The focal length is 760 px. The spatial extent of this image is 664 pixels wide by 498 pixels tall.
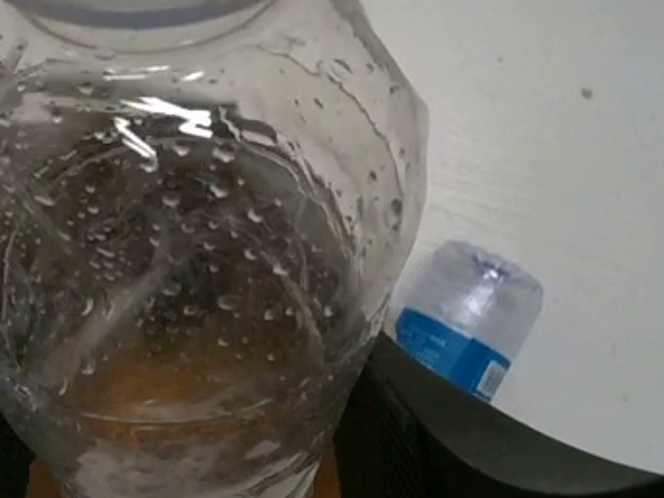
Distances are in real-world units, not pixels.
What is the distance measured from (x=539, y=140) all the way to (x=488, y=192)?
0.148 ft

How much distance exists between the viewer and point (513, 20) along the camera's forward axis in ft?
1.61

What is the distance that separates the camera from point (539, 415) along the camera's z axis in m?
0.47

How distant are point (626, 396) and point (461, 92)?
204 mm

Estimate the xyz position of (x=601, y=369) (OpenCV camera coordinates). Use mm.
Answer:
(155, 70, 473)

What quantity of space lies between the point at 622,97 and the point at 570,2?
2.66 inches

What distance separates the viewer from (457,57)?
1.588 ft

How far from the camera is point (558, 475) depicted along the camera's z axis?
0.233 ft

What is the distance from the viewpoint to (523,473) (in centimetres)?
7.1

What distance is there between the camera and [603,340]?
475 mm

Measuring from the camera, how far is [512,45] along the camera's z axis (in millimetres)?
488

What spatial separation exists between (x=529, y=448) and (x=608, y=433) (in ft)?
1.38

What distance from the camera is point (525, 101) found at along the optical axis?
1.591ft

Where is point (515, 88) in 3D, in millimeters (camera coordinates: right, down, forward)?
(111, -99, 485)
